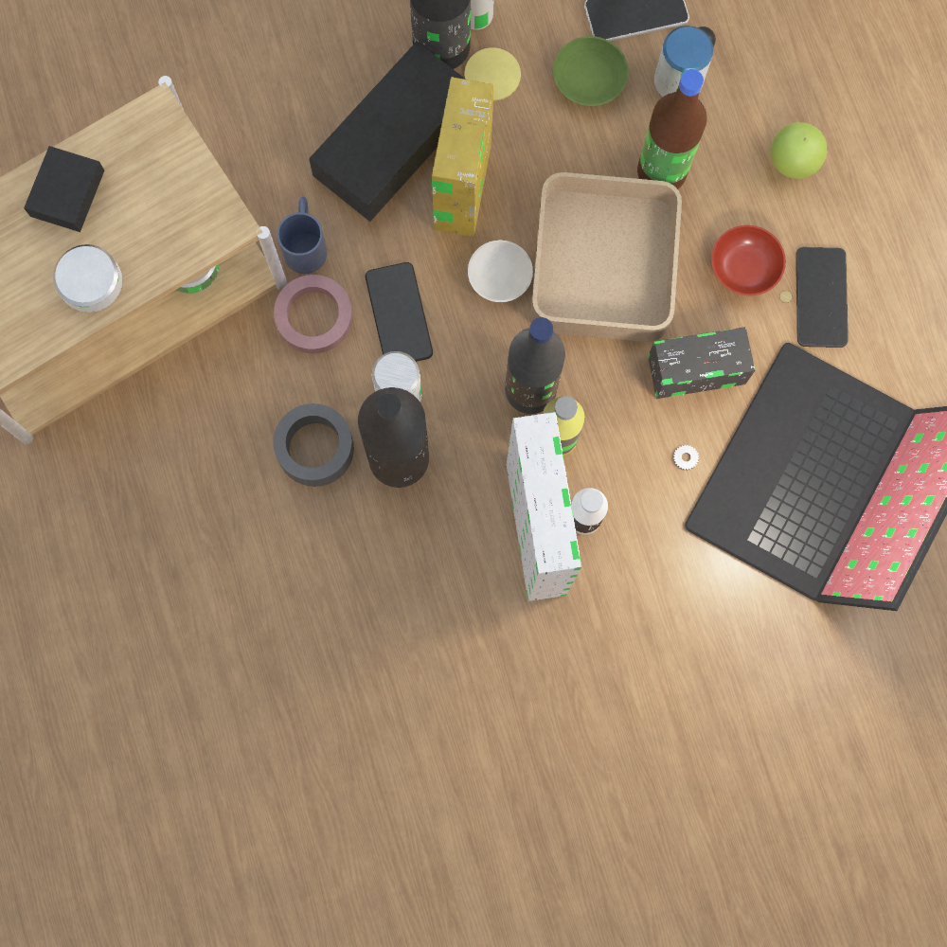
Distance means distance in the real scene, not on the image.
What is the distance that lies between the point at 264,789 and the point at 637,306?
0.878 meters

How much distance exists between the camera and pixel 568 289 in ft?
7.406

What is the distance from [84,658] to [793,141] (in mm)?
1262

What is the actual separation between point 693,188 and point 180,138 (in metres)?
0.763

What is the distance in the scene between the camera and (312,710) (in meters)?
2.134

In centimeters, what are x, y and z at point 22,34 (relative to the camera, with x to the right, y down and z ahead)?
(-69.1, -67.2, 233.5)

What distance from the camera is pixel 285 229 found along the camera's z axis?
87.45 inches

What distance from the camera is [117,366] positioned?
2.214 meters

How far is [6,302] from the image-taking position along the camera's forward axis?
2022 millimetres

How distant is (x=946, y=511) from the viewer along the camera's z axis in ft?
6.566

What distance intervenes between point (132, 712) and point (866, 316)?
120.6 cm

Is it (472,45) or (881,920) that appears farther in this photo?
(472,45)

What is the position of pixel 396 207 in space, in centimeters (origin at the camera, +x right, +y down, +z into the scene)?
(-11.6, -39.8, 228.4)

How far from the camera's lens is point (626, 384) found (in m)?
2.232

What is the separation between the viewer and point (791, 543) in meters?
2.175

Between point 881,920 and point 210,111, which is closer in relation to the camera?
point 881,920

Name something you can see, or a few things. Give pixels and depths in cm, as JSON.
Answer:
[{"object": "phone", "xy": [399, 311], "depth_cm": 224.3}, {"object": "bowl", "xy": [500, 271], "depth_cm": 226.1}]
